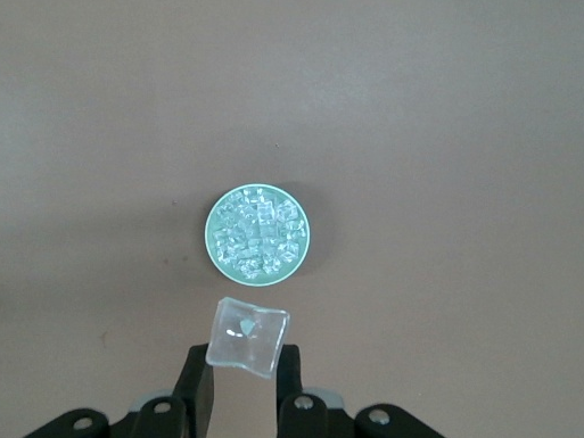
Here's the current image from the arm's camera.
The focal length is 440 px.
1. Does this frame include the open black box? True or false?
False.
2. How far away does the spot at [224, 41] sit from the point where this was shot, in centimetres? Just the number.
56.9
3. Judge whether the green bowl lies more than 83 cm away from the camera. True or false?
False.
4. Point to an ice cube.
[248, 335]
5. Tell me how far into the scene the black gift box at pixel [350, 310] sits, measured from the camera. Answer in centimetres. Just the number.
No black gift box in this image.
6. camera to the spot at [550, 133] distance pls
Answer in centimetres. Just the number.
60.7
